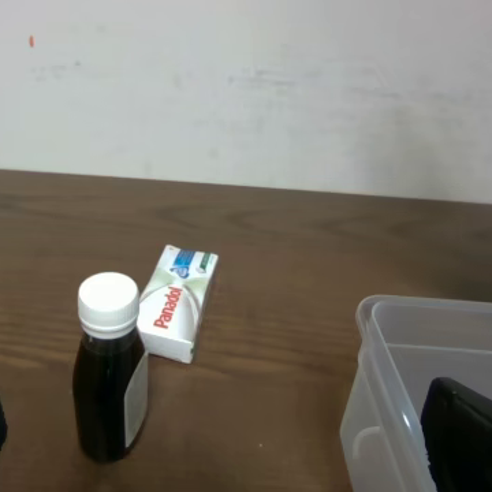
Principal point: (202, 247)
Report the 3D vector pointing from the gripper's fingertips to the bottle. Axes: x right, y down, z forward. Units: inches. (-1.8, 1.3, 5.1)
